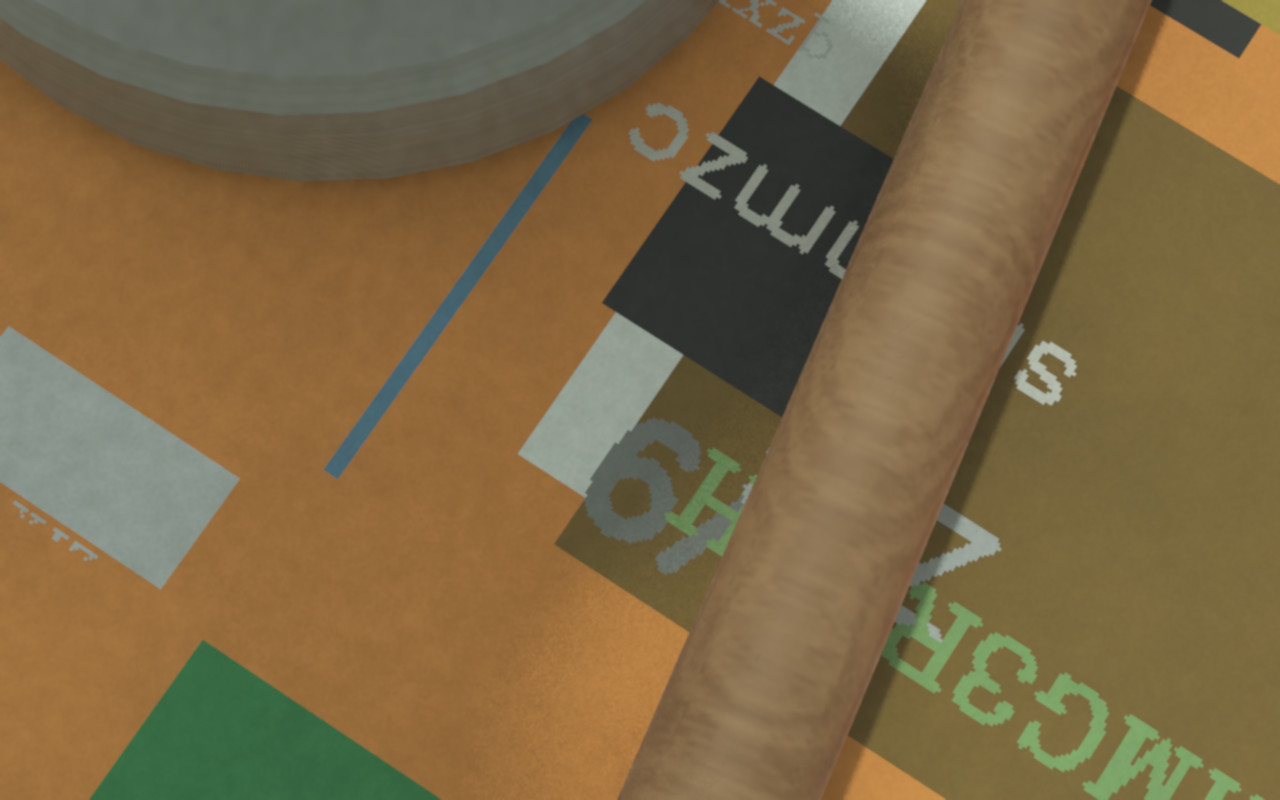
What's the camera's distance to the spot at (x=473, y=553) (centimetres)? 41.7 centimeters
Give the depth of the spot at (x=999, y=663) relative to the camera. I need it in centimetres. 41.3 centimeters
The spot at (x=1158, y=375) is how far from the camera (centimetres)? 42.4 centimeters
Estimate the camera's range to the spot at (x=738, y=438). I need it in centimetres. 42.2 centimeters
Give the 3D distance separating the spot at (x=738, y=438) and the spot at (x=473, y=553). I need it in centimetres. 4.1 centimeters
